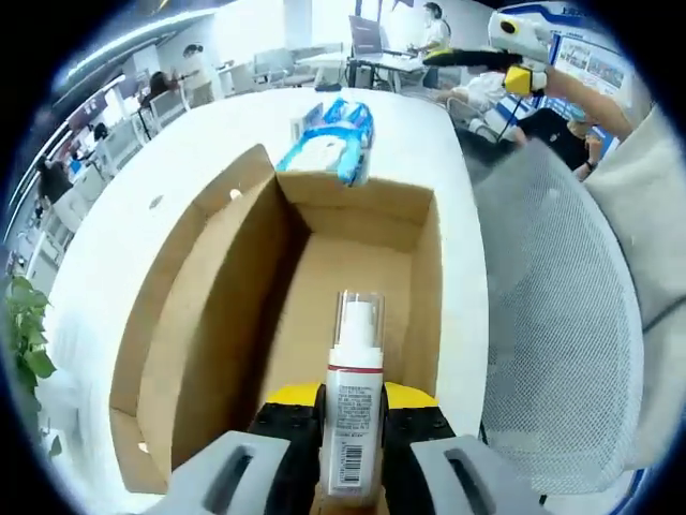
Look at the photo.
### Now determine: the open brown cardboard shoe box located at (214, 322) or the white spray bottle located at (354, 408), which is farther from the camera?
a. the white spray bottle
b. the open brown cardboard shoe box
b

### How far are the white spray bottle located at (354, 408) and the open brown cardboard shoe box located at (214, 322) from each other?
a. 231 mm
b. 114 mm
b

### The spot at pixel (360, 431) — depth?
a. 259 mm
b. 152 mm
c. 89 mm
c

### Is the distance from the camera to the spot at pixel (228, 268) smaller than the distance from the camera to the spot at pixel (501, 234)?
a. No
b. Yes
b

